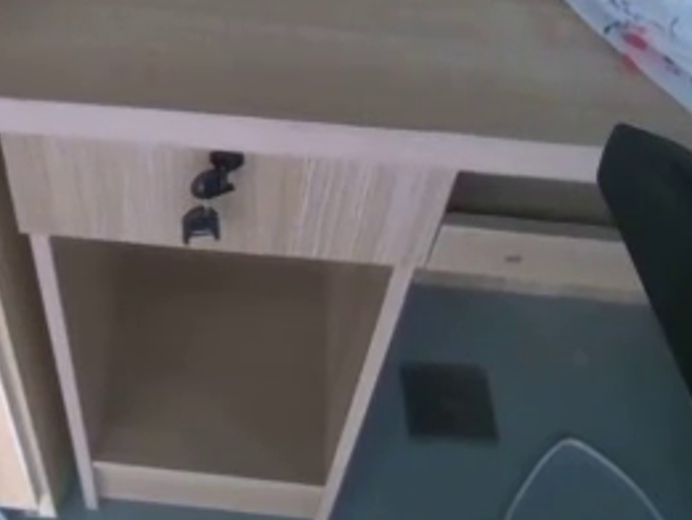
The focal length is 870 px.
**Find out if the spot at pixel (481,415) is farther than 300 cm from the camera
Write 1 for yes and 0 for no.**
0

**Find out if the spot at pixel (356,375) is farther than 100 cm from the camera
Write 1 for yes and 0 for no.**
0

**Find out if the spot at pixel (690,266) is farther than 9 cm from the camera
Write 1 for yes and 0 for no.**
1

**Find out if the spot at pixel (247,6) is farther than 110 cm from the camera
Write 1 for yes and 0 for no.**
0

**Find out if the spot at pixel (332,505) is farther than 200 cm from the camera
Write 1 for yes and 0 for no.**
0

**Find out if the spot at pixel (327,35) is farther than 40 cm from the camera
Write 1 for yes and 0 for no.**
1

